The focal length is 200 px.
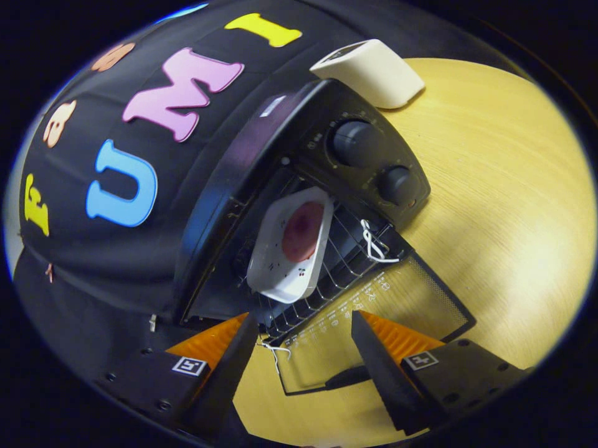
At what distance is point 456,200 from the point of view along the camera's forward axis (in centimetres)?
18.3

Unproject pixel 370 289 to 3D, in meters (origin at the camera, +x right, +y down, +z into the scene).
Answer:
(0.088, 0.091, 0.228)

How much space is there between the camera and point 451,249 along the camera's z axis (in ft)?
0.56

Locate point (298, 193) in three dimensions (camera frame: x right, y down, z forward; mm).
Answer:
(-1, -47, 272)

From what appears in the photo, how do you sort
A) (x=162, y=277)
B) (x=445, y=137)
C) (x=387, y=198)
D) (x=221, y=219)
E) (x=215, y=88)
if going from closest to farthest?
(x=221, y=219), (x=387, y=198), (x=445, y=137), (x=215, y=88), (x=162, y=277)

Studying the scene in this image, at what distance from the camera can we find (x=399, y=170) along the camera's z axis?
0.495 feet

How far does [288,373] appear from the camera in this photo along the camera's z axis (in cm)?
26.1

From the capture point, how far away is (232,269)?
0.34m

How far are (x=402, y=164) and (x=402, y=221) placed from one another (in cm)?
8.3

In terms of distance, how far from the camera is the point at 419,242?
0.674ft

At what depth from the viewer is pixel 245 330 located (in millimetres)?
114

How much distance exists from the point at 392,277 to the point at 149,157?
0.73 metres

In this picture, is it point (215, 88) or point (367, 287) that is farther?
point (215, 88)

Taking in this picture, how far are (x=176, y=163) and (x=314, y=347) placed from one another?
67.4cm

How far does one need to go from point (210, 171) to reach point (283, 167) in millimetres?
580

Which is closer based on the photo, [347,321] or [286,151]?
[286,151]

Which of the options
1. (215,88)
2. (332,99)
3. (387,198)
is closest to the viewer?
(332,99)

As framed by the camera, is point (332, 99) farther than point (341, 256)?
No

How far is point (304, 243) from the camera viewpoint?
22.9cm

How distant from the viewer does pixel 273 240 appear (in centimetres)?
28.3

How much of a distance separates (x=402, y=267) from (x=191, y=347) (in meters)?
0.22

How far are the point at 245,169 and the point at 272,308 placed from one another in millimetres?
241

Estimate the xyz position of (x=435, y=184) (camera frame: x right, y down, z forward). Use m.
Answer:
(0.170, -0.059, 0.211)
